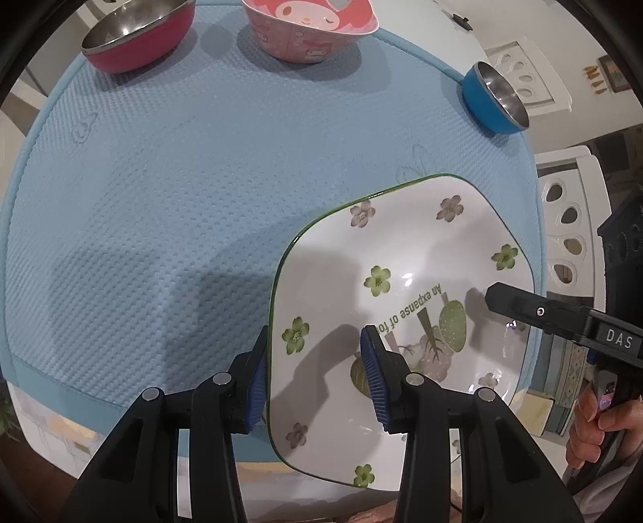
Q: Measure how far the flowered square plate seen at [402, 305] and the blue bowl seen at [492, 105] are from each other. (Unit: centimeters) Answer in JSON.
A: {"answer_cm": 30}
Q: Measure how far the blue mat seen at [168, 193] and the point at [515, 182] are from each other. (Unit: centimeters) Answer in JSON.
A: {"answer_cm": 42}
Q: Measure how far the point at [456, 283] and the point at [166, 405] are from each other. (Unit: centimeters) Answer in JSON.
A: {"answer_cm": 18}
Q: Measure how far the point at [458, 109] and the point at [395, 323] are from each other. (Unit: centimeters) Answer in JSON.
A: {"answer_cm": 30}
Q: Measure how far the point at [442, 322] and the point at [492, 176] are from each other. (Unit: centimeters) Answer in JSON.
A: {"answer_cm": 23}
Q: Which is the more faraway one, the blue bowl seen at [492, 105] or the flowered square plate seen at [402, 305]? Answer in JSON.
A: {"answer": "blue bowl"}
